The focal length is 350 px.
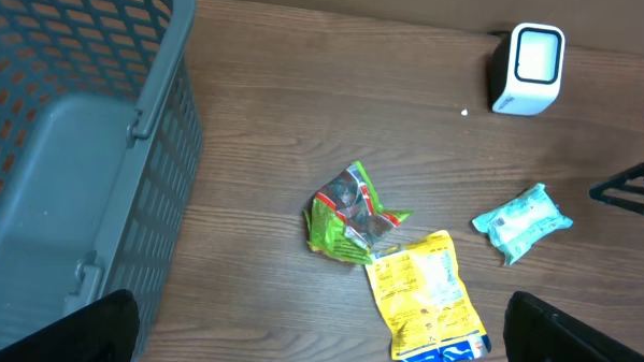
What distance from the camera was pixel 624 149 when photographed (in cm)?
61.0

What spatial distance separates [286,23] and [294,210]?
0.336 metres

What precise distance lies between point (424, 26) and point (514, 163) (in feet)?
0.965

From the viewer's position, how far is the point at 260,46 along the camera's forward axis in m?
0.596

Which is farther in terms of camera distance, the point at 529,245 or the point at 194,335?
the point at 529,245

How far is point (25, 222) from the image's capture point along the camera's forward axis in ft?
1.479

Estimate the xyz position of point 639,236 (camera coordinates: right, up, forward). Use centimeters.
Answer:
(51.1, -9.0, 56.2)

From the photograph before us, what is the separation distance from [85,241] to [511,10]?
753 mm

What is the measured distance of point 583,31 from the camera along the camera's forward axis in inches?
24.82

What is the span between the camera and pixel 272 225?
509 mm

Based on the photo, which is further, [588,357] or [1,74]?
[1,74]

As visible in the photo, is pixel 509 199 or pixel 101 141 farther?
pixel 509 199

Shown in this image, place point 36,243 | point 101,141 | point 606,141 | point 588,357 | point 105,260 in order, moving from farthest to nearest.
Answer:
point 606,141
point 101,141
point 36,243
point 105,260
point 588,357

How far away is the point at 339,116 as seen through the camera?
0.572 metres

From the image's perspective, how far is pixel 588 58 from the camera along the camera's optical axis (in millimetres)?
661

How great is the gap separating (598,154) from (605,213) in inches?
4.14

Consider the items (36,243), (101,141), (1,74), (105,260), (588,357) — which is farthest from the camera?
(101,141)

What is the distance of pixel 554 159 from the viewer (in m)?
0.590

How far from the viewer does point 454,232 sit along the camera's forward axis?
0.533 meters

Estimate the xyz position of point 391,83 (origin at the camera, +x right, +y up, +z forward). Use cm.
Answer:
(11.9, 16.7, 60.2)

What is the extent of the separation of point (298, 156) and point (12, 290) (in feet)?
1.348

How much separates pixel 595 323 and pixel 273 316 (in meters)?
0.472

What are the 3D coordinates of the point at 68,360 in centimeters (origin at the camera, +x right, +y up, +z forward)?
(-5.1, -3.6, 6.8)
